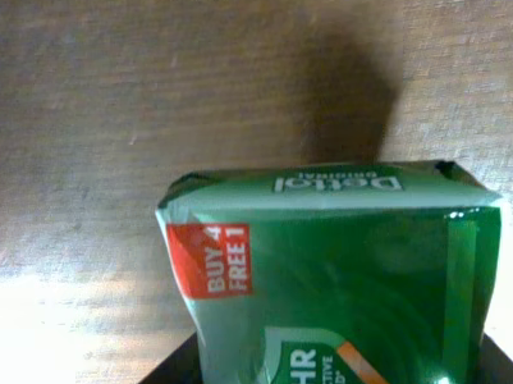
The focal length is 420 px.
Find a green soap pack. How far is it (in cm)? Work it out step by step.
Position in the image: (334, 256)
Endpoints: (181, 291), (491, 291)
Size in the image = 491 - 181 = 310 px
Actual size: about 4.7 cm
Distance = focal length * actual size / size in the image = 420 * 4.7 / 310 = 6.4 cm
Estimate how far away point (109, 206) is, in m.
0.106
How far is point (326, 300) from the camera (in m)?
0.062
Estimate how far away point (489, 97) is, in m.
0.095
